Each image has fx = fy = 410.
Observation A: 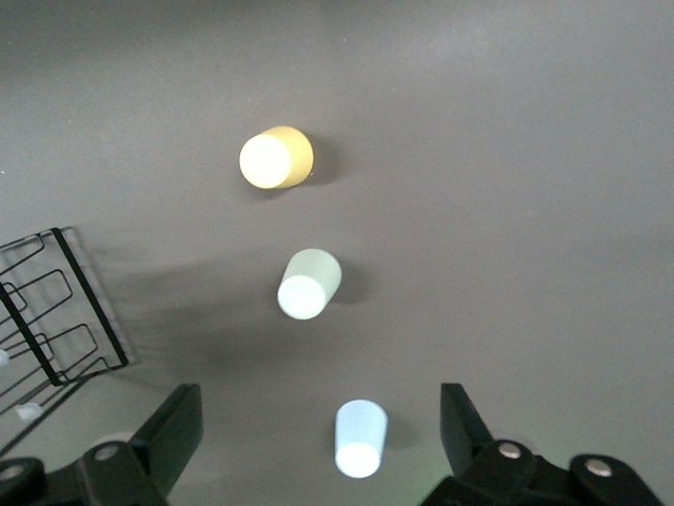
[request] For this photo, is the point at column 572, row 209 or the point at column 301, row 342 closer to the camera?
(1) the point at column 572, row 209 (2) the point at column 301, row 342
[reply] (1) the point at column 572, row 209
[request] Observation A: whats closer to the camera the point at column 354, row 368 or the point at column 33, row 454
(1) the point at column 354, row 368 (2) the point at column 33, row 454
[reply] (1) the point at column 354, row 368
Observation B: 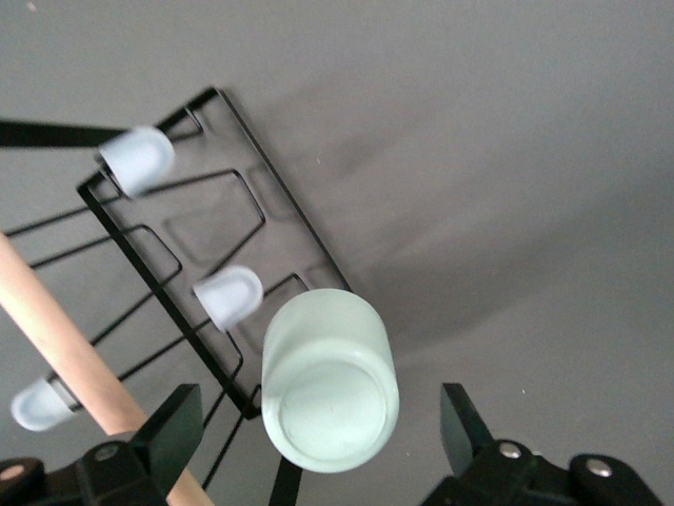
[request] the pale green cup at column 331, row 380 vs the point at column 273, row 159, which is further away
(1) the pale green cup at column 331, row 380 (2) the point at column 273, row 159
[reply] (2) the point at column 273, row 159
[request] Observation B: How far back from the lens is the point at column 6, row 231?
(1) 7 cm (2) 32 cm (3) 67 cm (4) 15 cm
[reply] (2) 32 cm
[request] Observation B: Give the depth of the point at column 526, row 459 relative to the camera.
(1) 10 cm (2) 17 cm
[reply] (1) 10 cm
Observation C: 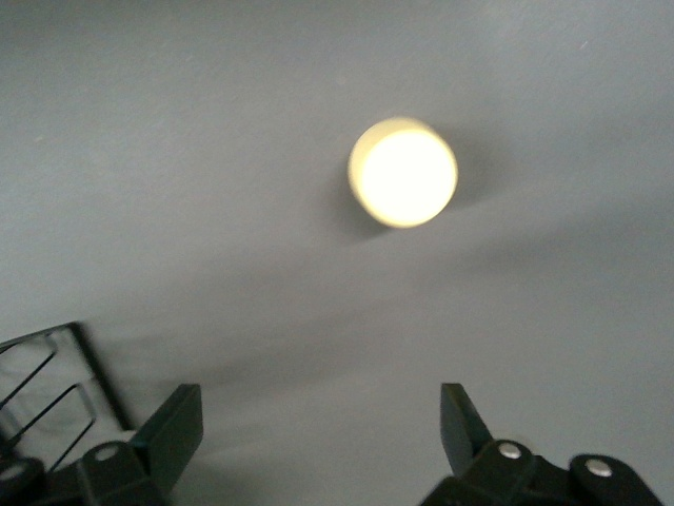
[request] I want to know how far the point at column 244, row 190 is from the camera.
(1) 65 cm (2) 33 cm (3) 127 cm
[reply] (2) 33 cm
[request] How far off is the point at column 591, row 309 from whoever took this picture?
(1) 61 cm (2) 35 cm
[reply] (2) 35 cm
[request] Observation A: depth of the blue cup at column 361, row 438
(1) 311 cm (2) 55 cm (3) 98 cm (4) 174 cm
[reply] (2) 55 cm
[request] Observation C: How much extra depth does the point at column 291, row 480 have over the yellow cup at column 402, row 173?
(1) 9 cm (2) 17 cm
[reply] (2) 17 cm
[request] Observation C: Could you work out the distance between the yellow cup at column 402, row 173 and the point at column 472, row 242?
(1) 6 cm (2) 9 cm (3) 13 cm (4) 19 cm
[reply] (3) 13 cm
